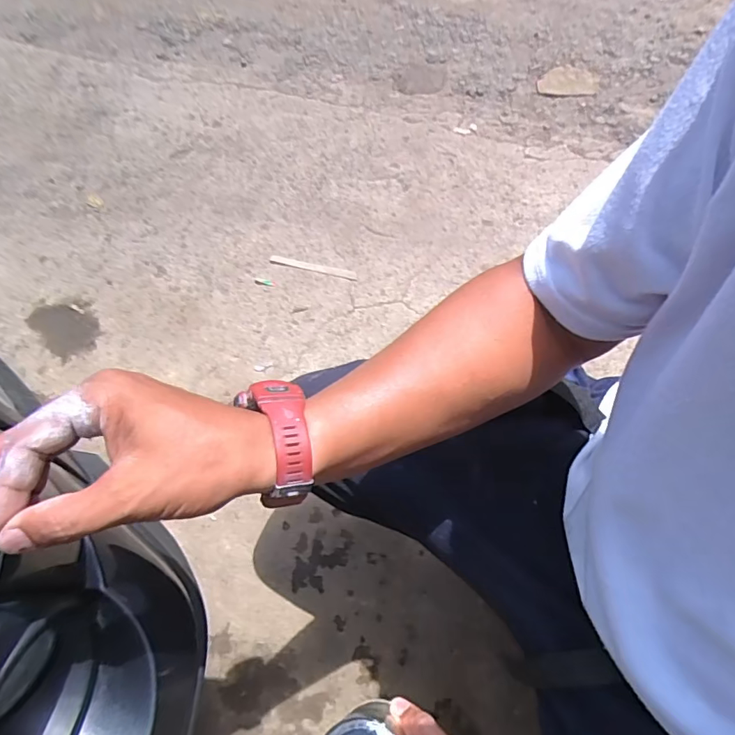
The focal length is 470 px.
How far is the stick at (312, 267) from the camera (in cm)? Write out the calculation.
Opposite edges: (269, 258), (357, 276)
Actual span: about 19.6 cm
Apparent span = sqrt((357 - 269)^2 + (276 - 258)^2) = 90 px
Distance from the camera = focal length * actual span / apparent span = 470 * 19.6 / 90 = 102.4 cm
